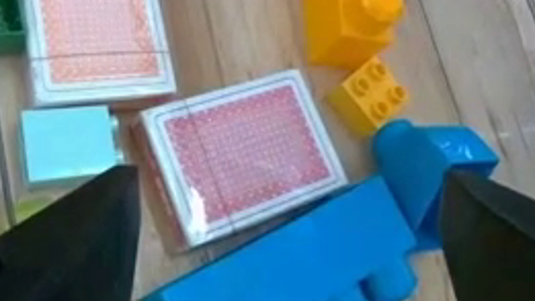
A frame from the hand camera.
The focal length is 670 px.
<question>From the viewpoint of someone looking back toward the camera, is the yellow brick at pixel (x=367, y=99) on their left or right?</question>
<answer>left</answer>
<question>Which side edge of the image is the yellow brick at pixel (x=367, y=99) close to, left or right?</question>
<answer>right</answer>
